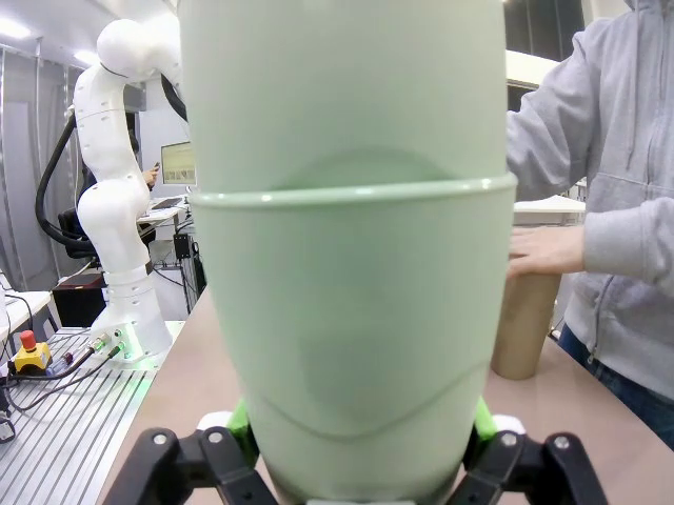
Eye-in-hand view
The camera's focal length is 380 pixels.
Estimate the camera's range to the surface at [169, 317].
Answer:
2.511m
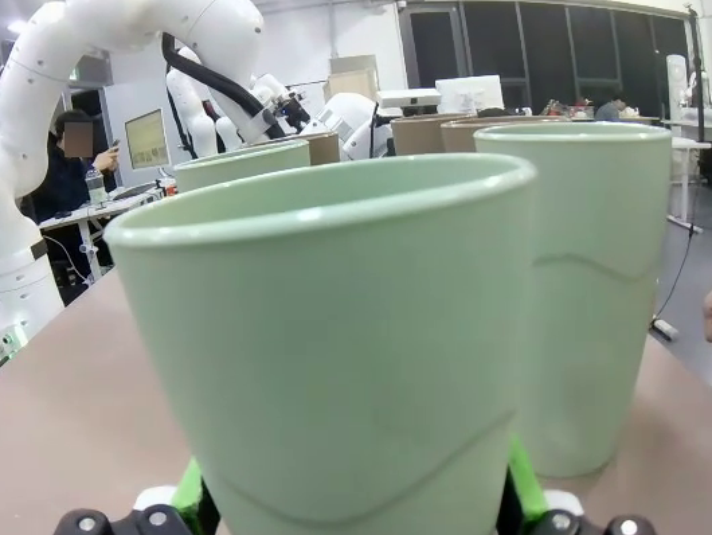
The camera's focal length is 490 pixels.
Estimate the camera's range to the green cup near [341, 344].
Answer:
0.058m
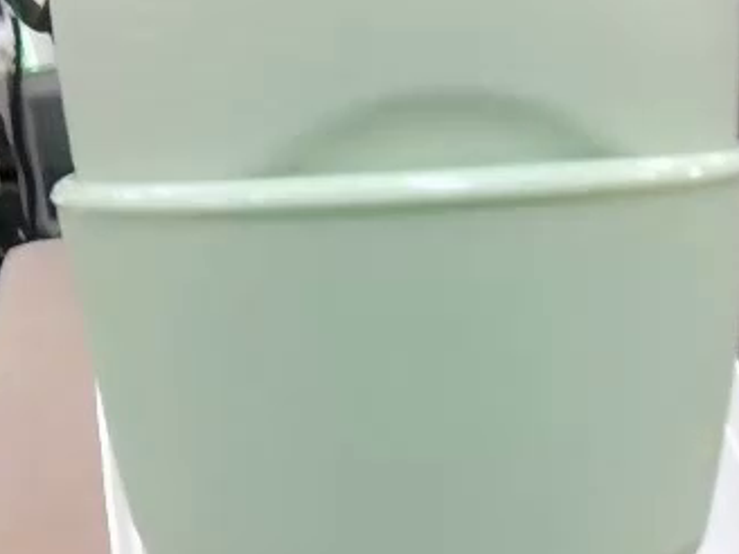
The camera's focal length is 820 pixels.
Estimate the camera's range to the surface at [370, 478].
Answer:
0.060m
